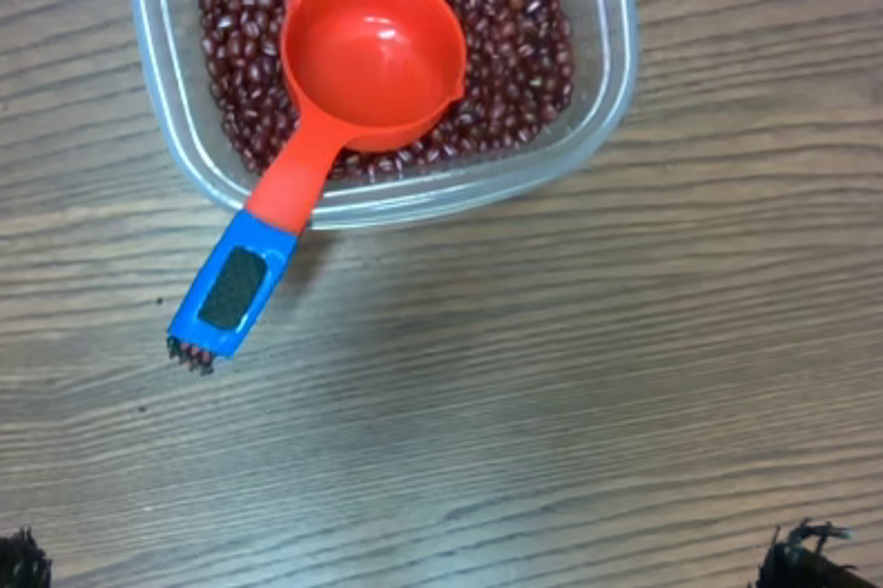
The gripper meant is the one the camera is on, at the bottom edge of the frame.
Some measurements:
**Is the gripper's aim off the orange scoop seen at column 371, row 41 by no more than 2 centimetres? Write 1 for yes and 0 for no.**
0

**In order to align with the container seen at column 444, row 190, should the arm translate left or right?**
right

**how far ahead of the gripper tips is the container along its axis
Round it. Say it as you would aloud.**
seventeen centimetres

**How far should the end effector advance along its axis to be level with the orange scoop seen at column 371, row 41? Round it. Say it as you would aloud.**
twenty-one centimetres

